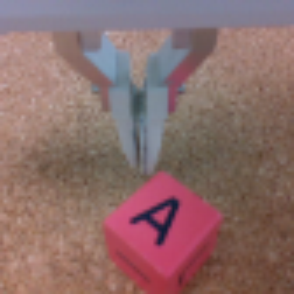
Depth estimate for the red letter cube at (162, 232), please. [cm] 14.5 cm.
